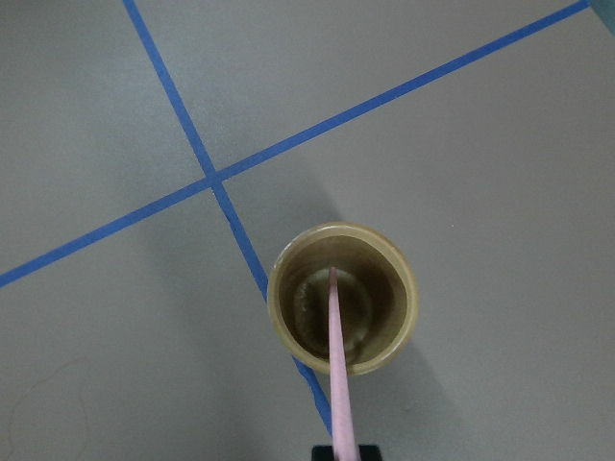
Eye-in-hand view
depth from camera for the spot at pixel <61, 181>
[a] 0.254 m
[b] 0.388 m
b
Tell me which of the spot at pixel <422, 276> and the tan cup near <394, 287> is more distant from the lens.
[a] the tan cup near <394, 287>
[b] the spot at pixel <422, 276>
b
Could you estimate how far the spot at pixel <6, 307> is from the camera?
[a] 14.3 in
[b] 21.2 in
a
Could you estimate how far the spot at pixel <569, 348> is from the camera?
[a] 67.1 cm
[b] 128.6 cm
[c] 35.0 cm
c
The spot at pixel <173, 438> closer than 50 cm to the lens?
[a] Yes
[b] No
a
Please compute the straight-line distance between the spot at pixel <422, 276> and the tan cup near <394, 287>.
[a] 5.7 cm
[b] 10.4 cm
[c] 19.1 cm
b
